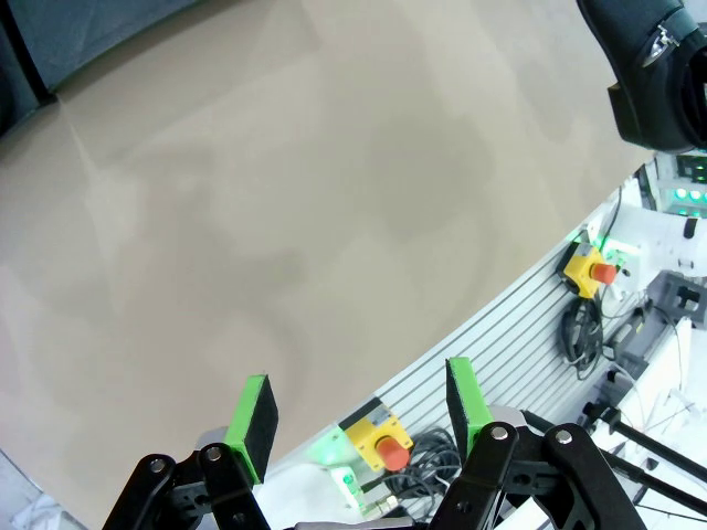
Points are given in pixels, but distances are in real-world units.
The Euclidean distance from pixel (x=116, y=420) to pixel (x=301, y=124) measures 31.8 centimeters.
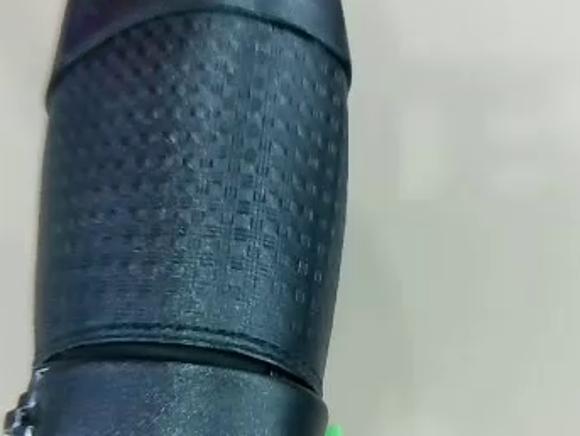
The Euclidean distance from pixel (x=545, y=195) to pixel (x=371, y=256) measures 9.7 centimeters.
